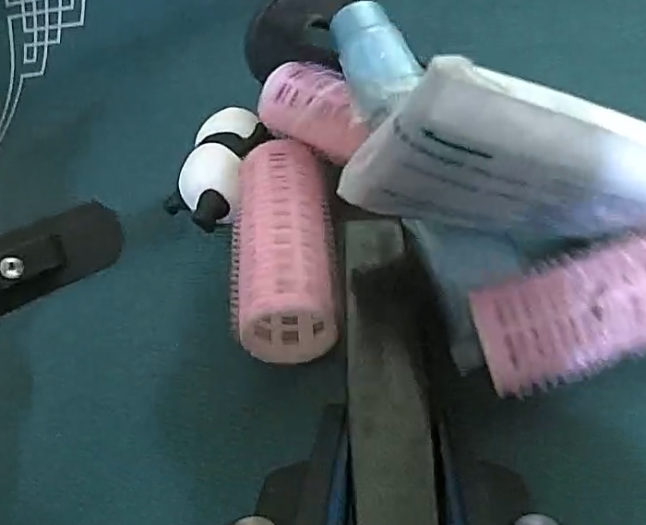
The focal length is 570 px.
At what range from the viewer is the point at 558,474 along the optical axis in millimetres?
109

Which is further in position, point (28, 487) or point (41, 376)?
point (41, 376)

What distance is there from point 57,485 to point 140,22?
338 mm

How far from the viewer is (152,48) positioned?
35.6cm

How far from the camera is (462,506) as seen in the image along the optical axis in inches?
3.32

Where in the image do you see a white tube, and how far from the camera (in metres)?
[532, 166], 0.093 metres

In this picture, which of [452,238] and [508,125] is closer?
[508,125]

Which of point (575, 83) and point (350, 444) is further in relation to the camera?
point (575, 83)

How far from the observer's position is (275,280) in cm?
14.4

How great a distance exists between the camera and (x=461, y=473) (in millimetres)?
92

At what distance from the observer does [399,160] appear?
100 millimetres

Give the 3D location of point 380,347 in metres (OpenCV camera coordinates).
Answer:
(0.012, 0.019, 0.122)

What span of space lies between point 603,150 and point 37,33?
0.463m

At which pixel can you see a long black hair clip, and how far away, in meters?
(388, 387), 0.116 meters

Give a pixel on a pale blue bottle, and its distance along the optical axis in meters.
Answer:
[375,55], 0.146 meters

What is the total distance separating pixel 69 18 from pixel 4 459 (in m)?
0.358

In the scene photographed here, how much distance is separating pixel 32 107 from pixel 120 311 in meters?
0.292

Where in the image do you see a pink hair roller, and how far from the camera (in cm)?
(624, 300), 10.5 cm

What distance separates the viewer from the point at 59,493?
165 millimetres

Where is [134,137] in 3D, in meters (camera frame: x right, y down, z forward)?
(-0.102, -0.067, 0.287)

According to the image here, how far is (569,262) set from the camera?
0.115m
